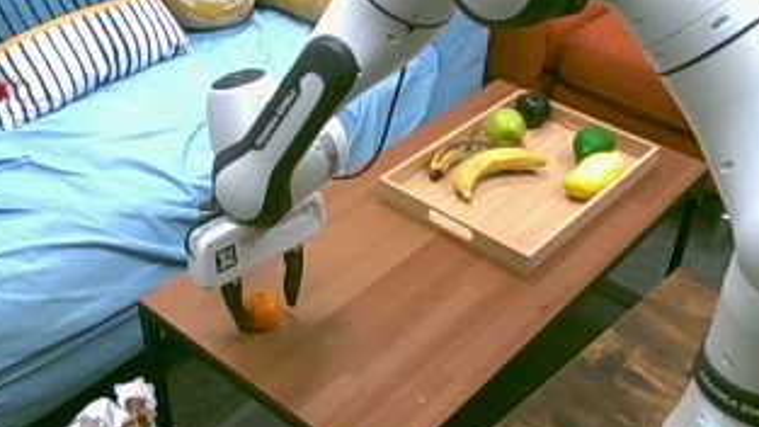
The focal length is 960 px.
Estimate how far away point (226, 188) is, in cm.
104.5
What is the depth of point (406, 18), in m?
0.923
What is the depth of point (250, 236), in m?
1.217
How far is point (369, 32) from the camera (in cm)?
93.6
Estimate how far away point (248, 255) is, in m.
1.222
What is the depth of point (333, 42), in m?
0.940
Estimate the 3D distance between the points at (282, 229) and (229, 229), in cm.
8.6
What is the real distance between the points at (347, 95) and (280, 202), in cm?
14.8
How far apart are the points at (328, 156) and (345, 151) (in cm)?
3.5
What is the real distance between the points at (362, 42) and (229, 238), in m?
0.360
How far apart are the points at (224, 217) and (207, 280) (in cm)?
8.0
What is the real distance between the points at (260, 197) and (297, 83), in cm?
13.8
